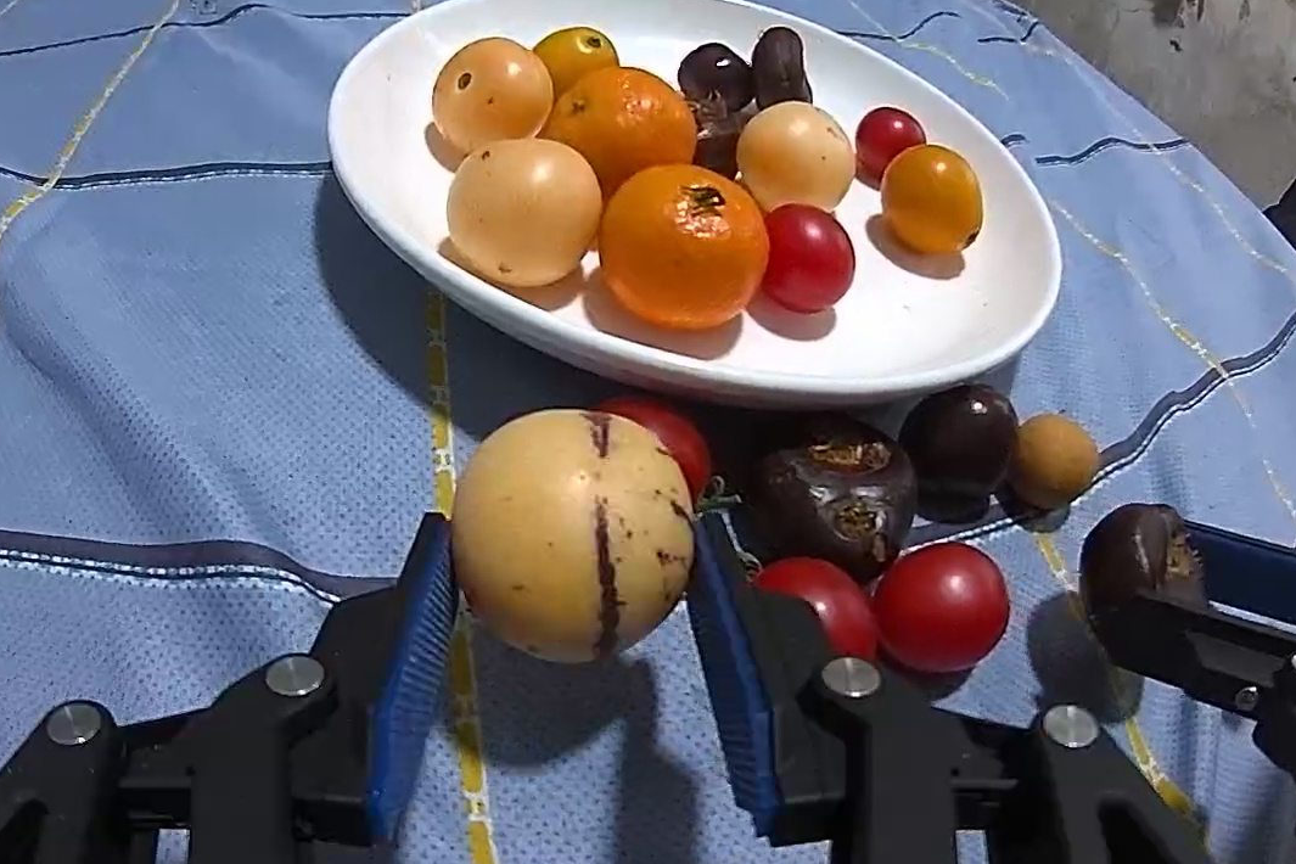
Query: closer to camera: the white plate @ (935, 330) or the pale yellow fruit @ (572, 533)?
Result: The pale yellow fruit
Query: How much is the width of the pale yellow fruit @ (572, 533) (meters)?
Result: 0.036 m
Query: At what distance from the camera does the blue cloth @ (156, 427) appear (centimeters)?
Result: 16.3 cm
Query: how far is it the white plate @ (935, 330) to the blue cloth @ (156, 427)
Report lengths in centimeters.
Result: 22.3 cm
